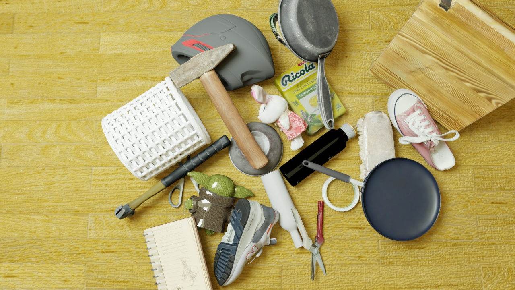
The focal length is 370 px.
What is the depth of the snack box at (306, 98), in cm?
97.0
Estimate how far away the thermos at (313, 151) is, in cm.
94.2
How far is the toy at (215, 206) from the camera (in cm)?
91.8
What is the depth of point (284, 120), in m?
0.883
